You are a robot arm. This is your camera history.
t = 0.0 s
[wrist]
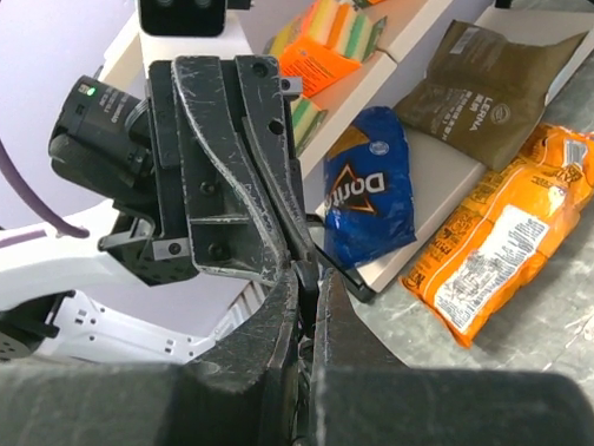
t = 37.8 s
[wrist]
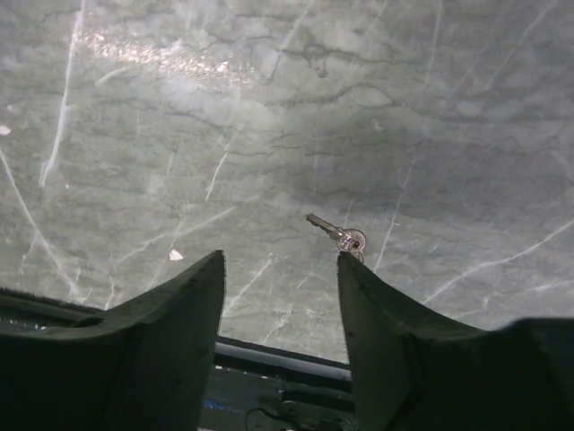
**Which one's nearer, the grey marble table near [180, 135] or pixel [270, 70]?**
pixel [270, 70]

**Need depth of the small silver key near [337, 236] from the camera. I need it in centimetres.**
about 18.8 centimetres

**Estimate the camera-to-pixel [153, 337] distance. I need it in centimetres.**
about 7.2 centimetres

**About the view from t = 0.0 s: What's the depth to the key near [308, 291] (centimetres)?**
about 12.4 centimetres

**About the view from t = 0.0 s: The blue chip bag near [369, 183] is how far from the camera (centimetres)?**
about 67.2 centimetres

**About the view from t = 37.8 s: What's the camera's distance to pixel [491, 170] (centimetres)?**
about 15.5 centimetres

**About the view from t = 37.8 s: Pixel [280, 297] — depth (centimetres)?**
about 22.3 centimetres

